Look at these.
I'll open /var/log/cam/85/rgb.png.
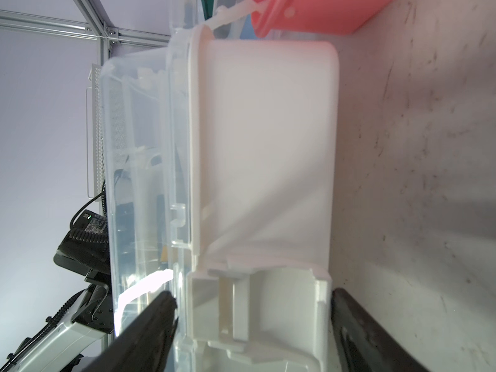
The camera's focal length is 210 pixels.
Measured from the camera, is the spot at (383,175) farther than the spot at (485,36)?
yes
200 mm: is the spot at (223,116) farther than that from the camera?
no
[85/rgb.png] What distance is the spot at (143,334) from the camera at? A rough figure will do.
72 mm
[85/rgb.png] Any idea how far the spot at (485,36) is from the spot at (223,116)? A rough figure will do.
109 mm
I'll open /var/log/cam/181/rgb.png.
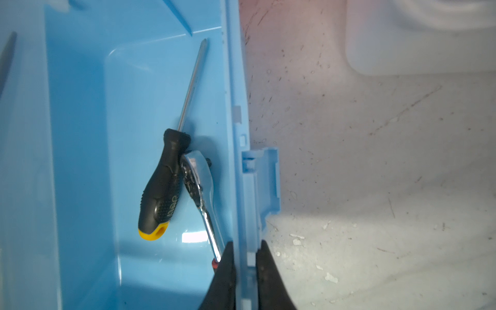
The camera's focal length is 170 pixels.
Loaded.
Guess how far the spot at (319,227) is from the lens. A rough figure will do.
141 mm
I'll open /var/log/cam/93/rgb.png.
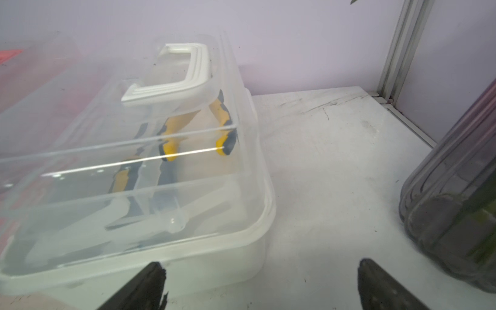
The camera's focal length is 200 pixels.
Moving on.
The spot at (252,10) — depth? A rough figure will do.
372 mm
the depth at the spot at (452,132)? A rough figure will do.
153 mm
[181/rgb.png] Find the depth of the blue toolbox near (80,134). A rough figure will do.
149 mm
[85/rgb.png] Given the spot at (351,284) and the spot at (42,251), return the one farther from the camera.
the spot at (42,251)
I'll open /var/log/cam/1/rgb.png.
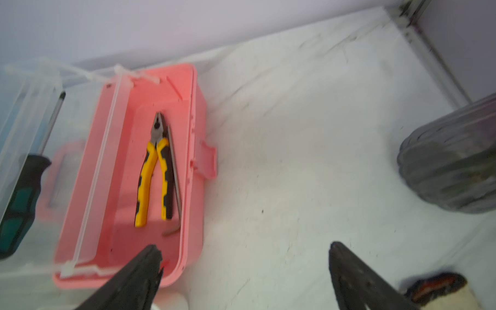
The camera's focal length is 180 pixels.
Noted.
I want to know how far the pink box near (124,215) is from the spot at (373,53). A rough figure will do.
500 mm
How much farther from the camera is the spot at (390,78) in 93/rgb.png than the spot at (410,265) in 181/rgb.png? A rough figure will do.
308 mm
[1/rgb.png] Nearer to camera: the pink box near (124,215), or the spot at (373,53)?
the pink box near (124,215)
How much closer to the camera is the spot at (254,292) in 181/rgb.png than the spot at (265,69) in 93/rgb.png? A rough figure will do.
356 mm
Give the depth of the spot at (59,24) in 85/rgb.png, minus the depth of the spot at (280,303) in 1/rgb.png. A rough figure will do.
389 mm
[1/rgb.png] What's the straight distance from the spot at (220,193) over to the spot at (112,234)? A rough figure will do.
172 mm
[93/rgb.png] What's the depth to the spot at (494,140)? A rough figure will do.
119 mm
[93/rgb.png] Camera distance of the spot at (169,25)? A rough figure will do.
371 mm
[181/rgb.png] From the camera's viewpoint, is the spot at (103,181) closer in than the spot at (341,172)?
no
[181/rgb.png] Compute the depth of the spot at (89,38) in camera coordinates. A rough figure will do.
146 mm
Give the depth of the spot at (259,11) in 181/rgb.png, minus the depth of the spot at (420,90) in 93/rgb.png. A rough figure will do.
-235 mm
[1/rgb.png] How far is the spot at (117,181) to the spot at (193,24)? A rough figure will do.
313 mm
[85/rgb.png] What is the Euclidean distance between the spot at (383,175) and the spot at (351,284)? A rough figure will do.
81 mm
